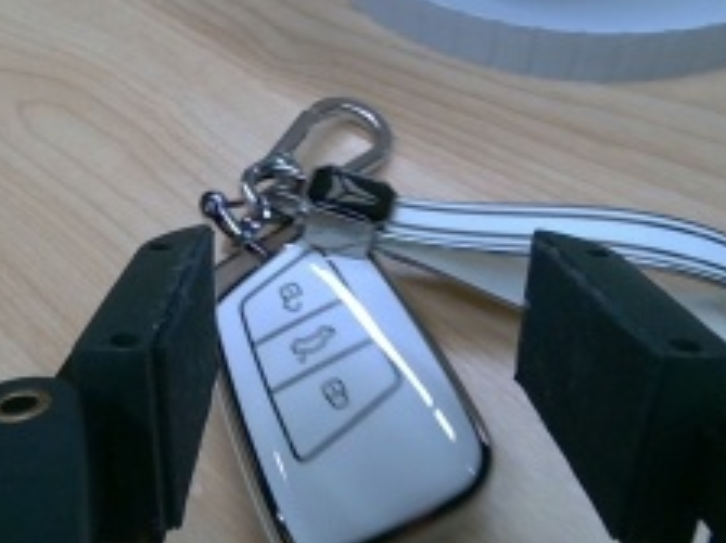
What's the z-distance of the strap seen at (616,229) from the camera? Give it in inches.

4.8 inches.

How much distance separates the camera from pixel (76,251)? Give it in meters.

0.160 meters.

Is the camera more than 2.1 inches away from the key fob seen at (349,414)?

Yes.

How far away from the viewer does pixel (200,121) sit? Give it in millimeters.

181 millimeters.

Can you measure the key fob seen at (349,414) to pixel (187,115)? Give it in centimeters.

10.0 centimeters.

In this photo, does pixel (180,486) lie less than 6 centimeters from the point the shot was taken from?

No.

